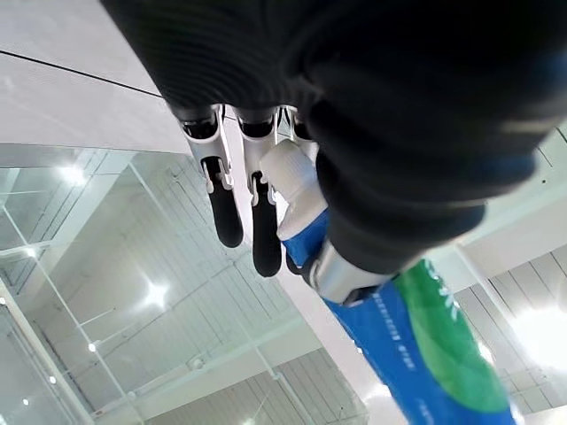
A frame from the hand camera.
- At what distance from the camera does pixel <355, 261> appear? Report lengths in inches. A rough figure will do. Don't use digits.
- three inches
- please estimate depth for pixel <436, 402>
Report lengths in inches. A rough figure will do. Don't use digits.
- four inches
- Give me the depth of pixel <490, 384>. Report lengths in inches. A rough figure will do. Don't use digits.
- four inches
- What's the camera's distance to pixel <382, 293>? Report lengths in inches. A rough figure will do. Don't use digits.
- four inches
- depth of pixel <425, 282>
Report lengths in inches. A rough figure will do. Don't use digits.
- four inches
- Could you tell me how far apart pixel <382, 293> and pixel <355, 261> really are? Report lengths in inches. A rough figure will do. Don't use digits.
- one inch
